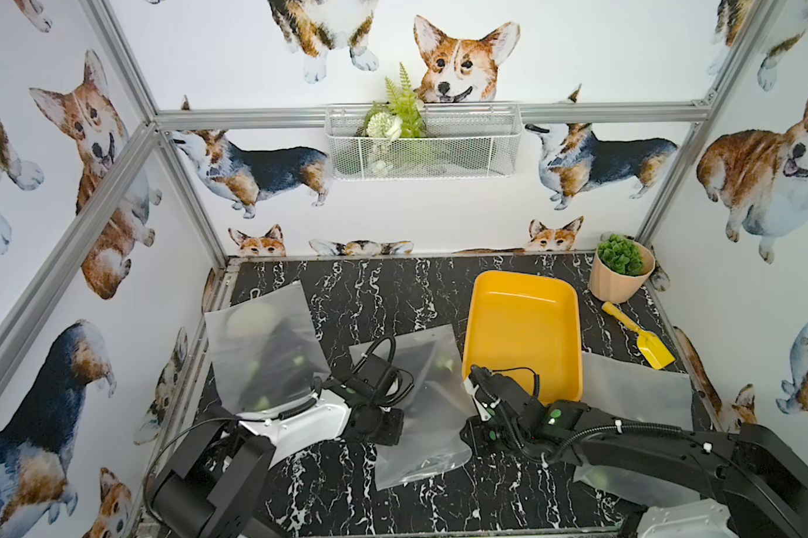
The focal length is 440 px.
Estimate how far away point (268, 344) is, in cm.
103.5
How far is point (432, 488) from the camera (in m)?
0.84
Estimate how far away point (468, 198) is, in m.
1.14
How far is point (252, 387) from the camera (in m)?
0.95
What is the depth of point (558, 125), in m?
1.00
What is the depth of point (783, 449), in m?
0.46
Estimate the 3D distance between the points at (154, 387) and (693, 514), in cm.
100.7
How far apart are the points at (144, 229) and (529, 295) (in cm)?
90.1
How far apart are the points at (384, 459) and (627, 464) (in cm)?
46.8
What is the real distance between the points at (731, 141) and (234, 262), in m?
1.26
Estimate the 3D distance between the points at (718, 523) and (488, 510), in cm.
39.8
